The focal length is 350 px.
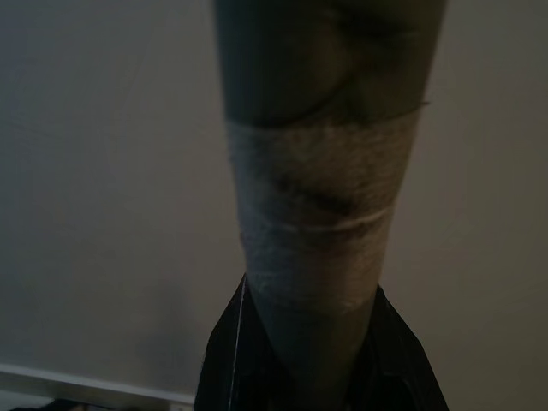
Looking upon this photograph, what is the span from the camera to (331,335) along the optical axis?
66mm

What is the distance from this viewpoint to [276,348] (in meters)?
0.067

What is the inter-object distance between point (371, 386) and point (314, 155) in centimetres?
4.3

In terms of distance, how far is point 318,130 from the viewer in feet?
0.201

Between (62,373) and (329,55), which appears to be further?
(62,373)

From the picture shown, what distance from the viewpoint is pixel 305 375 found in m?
0.068

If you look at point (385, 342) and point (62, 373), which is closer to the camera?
point (385, 342)

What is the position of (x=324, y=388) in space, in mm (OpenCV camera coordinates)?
(10, 37, 69)

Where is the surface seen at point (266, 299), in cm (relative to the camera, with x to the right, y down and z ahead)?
(-0.2, 1.9, 6.7)

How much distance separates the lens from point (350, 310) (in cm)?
6.6

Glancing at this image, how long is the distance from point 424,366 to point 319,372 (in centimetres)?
2.0

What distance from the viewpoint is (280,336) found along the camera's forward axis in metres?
0.066

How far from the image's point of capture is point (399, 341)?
6.8cm

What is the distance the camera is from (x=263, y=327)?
68mm
